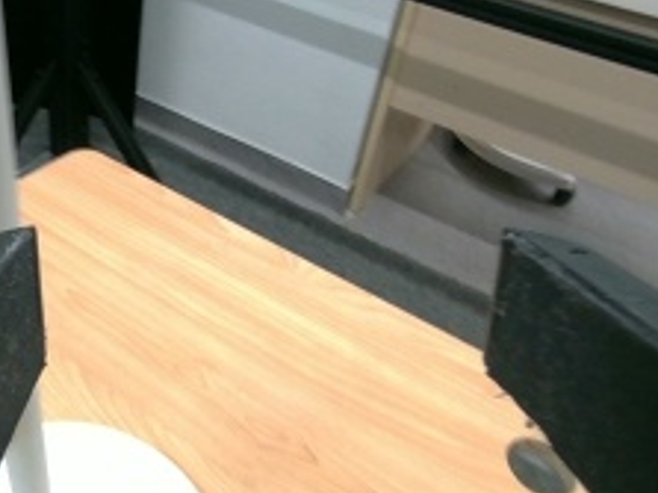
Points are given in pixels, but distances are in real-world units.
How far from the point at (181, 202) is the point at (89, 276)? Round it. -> 0.15 m.
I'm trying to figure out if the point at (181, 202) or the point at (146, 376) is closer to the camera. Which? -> The point at (146, 376).
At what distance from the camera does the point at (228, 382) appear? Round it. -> 0.50 m.
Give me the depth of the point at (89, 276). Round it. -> 0.56 m.
